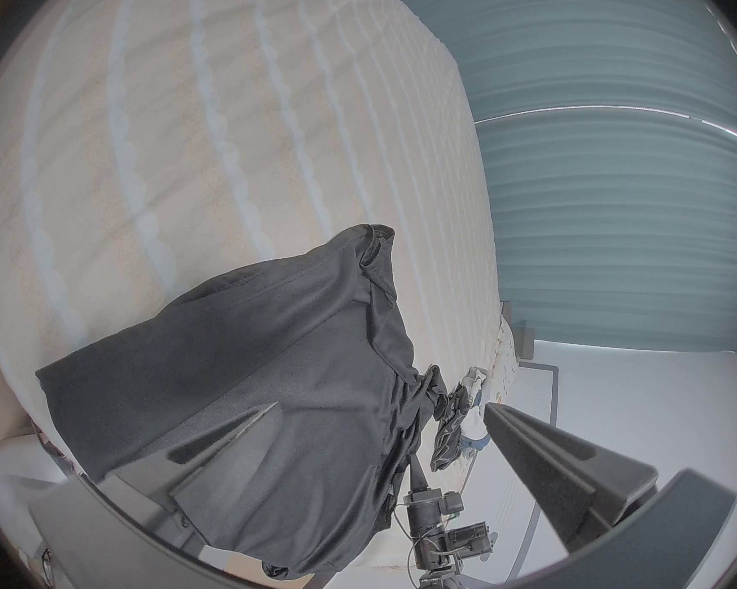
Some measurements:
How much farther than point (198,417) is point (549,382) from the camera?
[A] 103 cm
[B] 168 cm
[A]
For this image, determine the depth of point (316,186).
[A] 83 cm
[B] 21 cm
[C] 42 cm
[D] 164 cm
[B]
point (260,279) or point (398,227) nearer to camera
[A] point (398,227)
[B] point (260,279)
[B]
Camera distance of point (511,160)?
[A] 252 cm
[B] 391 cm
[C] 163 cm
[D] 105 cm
[D]
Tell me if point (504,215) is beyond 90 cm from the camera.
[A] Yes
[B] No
[A]
